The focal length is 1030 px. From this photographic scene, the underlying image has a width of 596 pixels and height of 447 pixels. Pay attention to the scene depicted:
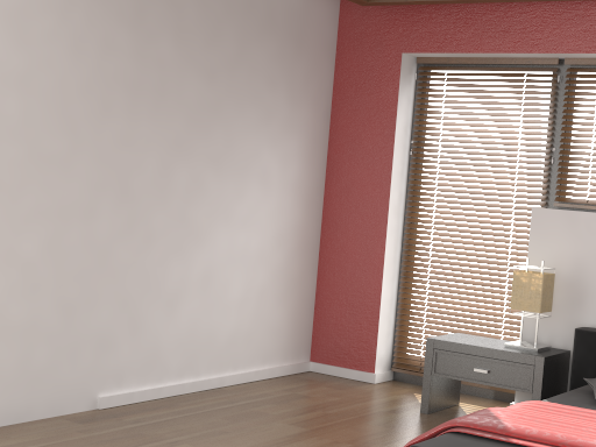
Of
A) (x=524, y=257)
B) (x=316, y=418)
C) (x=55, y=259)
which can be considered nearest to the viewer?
(x=55, y=259)

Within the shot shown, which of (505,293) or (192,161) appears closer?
(192,161)

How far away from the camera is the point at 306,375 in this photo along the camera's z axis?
6.66 meters

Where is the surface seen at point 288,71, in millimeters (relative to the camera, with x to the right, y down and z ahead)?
(-59, -934, 6354)

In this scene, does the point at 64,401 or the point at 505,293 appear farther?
the point at 505,293

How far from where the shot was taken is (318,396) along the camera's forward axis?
19.7 feet

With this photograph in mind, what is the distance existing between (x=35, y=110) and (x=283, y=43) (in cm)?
195

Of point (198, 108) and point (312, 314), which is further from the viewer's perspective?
point (312, 314)

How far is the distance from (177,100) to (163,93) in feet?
0.38

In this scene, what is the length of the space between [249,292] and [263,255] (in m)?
0.25

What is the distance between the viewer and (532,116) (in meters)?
6.15

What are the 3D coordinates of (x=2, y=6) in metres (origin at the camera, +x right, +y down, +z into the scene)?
(-1.29, -0.95, 4.59)

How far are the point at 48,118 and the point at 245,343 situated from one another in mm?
2019

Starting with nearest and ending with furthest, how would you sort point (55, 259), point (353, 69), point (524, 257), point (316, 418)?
point (55, 259)
point (316, 418)
point (524, 257)
point (353, 69)

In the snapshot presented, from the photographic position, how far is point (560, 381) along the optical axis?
5.57 metres

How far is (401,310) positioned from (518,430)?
2821 millimetres

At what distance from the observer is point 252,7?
6010mm

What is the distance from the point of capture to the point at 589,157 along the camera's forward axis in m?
5.97

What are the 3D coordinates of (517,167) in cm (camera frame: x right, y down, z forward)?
(135, -35, 628)

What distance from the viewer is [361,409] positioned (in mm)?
5737

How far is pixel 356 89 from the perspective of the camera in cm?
667

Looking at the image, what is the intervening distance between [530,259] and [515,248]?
1.15 feet

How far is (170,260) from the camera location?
18.5 ft
